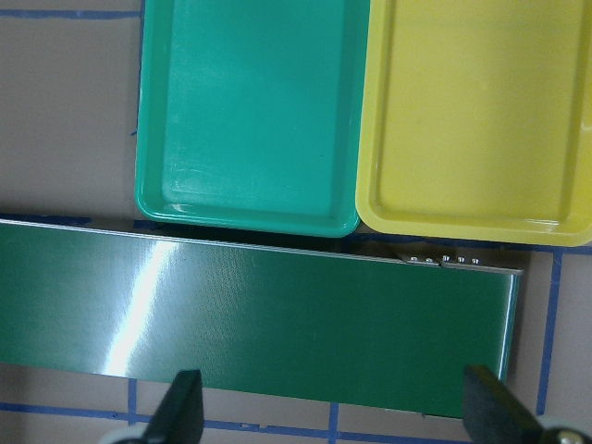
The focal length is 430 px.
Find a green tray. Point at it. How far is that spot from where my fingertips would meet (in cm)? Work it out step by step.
Where the fingertips would meet: at (329, 376), depth ≈ 16.0 cm
Green tray: at (252, 87), depth ≈ 48.3 cm
Ahead = object depth - fingertip depth = 48.3 - 16.0 = 32.3 cm
Right of the fingertips ≈ -6.3 cm
Down from the fingertips ≈ -20.9 cm
Straight-line distance = √(ahead² + right² + down²) = √(32.3² + (-6.3)² + (-20.9)²) = 39.0 cm
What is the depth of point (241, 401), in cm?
51.5
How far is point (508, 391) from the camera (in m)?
0.125
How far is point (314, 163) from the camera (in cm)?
48.6
